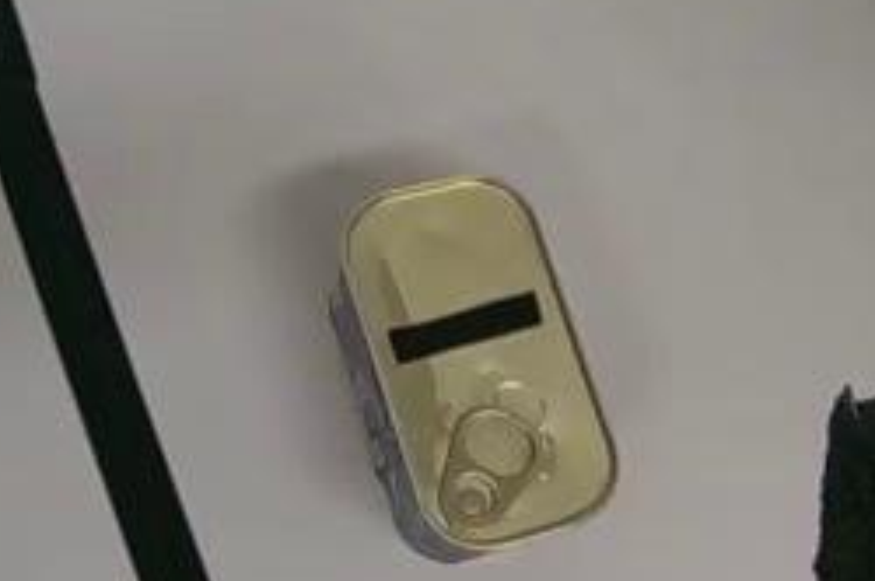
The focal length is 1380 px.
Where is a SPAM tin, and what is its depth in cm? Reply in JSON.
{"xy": [456, 267], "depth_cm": 37.5}
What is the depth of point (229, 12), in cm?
43.3
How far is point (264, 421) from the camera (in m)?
0.40
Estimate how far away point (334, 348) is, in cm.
41.0
